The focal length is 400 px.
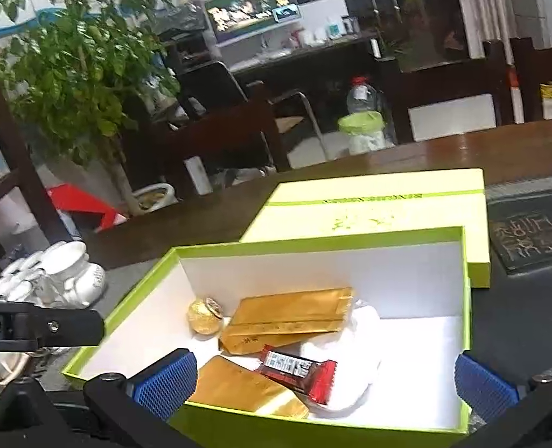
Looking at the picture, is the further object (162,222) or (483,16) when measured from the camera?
(483,16)

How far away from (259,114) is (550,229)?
101.1cm

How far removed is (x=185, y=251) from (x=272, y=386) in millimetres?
172

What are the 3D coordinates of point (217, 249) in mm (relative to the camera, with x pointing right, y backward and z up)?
(-56, -378, -24)

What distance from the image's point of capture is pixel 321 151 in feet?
7.065

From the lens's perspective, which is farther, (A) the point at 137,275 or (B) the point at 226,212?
(B) the point at 226,212

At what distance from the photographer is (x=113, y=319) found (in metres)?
0.318

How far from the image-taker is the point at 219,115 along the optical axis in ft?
4.069

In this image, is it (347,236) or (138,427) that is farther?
(347,236)

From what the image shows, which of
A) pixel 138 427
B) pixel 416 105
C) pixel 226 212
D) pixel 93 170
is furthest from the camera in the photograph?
pixel 93 170

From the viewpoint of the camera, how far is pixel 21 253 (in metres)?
0.980

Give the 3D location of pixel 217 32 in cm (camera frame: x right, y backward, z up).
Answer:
(-43.2, -252.9, 132.7)

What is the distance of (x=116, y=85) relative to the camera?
52.33 inches

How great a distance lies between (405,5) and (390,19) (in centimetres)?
20.0

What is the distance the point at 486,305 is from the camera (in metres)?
0.317

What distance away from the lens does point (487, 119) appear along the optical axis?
2433mm

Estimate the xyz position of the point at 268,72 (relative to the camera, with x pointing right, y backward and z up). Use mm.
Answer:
(-63, -2497, 994)

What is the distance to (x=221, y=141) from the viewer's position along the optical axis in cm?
127.7

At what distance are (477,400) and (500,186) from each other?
0.449 metres

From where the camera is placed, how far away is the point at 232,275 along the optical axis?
1.268 ft

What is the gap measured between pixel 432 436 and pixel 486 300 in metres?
0.216

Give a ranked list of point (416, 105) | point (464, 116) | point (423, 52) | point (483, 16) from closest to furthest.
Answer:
point (416, 105)
point (464, 116)
point (483, 16)
point (423, 52)

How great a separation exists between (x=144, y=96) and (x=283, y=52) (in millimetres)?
1209
